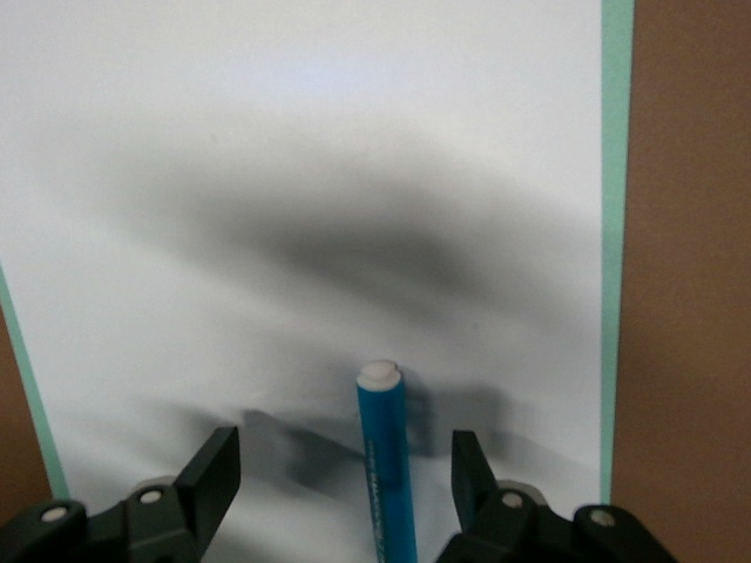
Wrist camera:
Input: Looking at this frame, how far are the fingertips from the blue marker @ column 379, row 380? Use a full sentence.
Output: The gap between the jaw tips and the blue marker @ column 379, row 380 is about 2.9cm.
